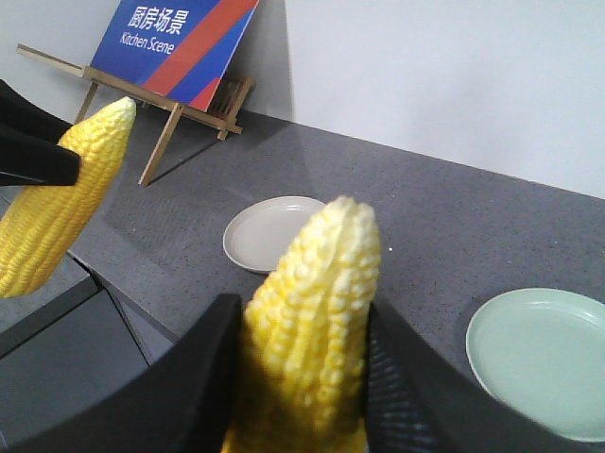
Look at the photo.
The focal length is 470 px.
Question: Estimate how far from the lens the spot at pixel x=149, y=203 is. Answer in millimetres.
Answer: About 955 millimetres

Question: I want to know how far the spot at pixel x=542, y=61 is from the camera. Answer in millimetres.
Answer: About 717 millimetres

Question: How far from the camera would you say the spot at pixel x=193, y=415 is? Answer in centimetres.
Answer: About 7.1 centimetres

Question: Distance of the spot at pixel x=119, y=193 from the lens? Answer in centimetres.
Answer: About 100.5 centimetres

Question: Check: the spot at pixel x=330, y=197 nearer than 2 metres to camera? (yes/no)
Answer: Yes

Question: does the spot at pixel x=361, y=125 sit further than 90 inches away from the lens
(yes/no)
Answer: No

